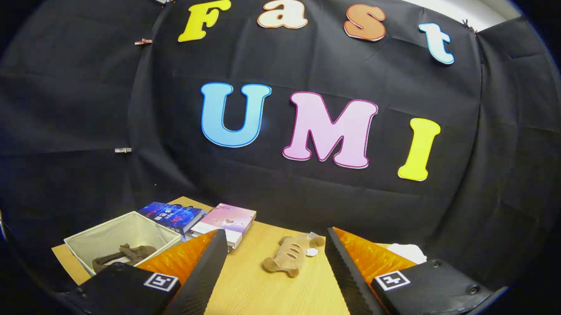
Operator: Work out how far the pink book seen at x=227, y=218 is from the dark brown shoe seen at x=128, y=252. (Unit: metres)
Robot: around 0.392 metres
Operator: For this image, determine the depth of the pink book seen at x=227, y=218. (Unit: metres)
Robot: around 0.699 metres
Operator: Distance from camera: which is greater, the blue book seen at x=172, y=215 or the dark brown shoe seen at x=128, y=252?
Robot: the blue book
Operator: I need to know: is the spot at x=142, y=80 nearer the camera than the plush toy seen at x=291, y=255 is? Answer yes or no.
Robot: no
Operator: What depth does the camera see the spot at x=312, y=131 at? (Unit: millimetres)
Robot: around 814 millimetres
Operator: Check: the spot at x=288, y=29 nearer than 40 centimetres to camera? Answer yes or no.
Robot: no
